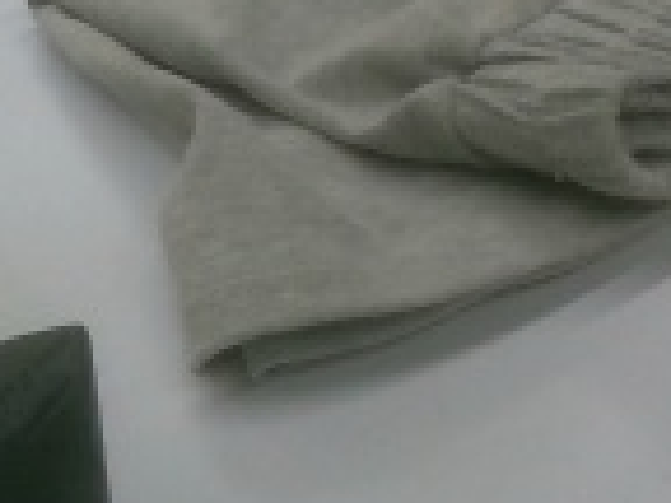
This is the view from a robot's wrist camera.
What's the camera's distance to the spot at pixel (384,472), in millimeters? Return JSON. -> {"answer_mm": 184}
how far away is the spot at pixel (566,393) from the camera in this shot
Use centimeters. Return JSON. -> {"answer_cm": 19.3}
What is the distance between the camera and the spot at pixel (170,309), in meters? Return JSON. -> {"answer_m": 0.221}
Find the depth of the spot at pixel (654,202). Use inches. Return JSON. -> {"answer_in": 8.7}
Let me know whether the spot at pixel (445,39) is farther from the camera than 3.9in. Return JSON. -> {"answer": true}
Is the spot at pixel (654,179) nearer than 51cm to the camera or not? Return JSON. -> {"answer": true}
